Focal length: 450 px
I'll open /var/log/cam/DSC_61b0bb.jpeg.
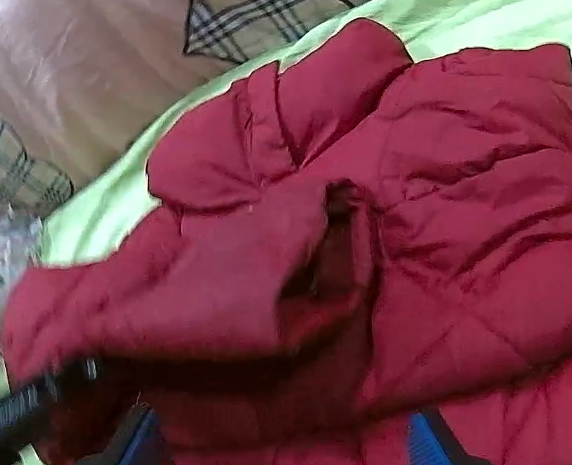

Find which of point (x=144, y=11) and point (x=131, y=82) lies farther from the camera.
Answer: point (x=131, y=82)
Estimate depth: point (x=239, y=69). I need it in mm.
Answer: 503
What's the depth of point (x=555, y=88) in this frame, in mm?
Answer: 200
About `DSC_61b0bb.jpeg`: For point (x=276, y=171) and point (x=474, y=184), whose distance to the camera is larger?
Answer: point (x=276, y=171)
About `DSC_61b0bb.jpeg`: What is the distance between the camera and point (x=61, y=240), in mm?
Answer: 634
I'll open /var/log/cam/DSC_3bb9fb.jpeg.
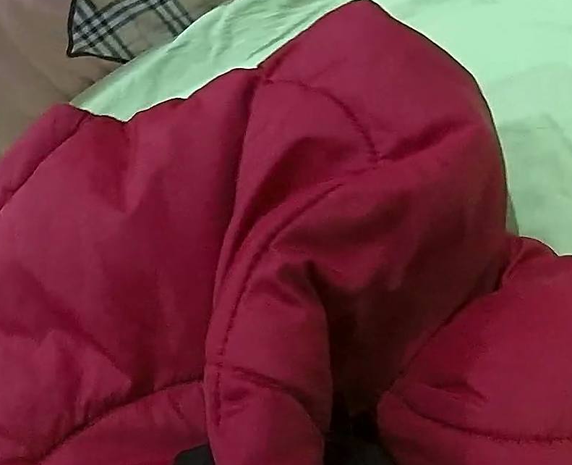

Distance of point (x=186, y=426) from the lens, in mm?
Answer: 108
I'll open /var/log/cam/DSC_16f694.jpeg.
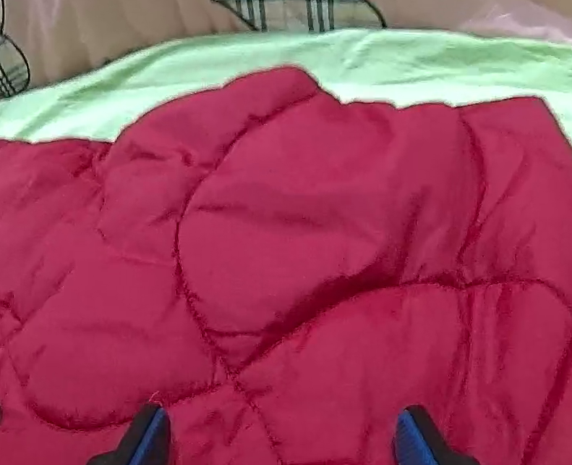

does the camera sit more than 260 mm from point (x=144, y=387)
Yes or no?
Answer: No
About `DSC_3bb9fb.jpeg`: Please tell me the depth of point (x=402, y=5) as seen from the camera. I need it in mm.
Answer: 290
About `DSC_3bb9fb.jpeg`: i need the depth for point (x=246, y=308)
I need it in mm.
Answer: 87
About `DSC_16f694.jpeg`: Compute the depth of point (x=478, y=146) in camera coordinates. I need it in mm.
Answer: 202
